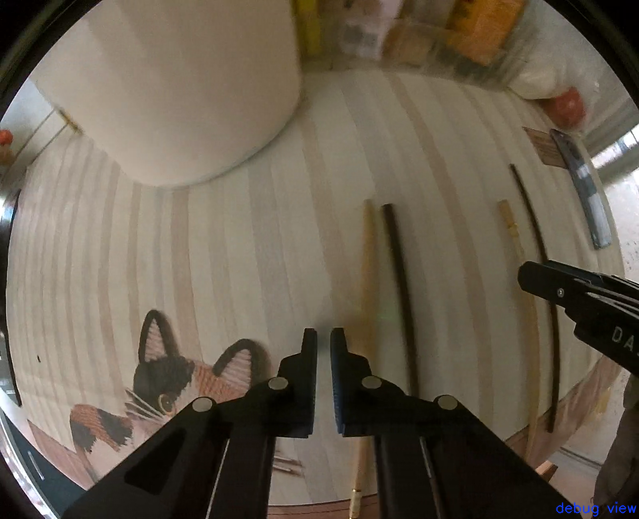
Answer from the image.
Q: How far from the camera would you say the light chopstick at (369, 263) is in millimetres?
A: The estimated depth of the light chopstick at (369, 263) from the camera is 132 millimetres.
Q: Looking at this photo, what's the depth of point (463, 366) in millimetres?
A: Seen from the camera, point (463, 366) lies at a depth of 124 millimetres.
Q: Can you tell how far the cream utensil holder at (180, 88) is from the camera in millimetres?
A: The cream utensil holder at (180, 88) lies at roughly 73 millimetres from the camera.
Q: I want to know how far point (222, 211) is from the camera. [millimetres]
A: The distance from the camera to point (222, 211) is 137 millimetres.
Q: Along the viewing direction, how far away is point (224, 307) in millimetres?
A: Point (224, 307) sits 129 millimetres from the camera.
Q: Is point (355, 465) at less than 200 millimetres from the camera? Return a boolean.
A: True
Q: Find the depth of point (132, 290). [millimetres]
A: The photo places point (132, 290) at a depth of 130 millimetres.
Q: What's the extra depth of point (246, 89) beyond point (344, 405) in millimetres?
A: The distance from the camera to point (246, 89) exceeds that to point (344, 405) by 28 millimetres.
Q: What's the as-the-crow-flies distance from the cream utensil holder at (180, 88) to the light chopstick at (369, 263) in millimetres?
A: The segment joining the cream utensil holder at (180, 88) and the light chopstick at (369, 263) has a length of 133 millimetres.
